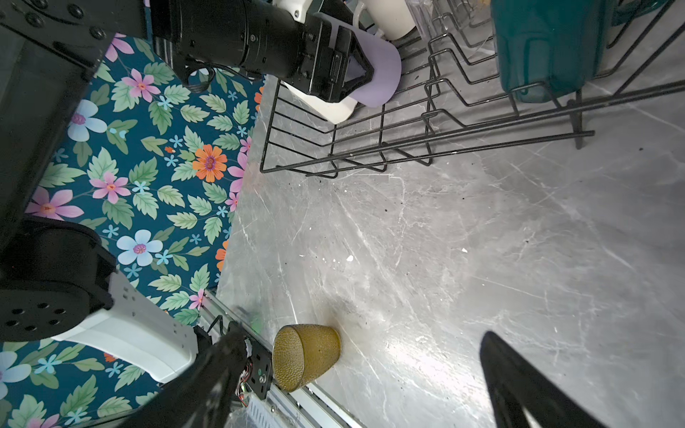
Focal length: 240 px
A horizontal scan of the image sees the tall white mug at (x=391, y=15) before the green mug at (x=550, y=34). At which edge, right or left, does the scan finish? Right.
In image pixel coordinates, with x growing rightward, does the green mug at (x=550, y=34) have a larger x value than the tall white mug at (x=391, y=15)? Yes.
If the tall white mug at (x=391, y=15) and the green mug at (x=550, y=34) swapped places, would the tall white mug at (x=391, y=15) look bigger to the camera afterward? Yes.
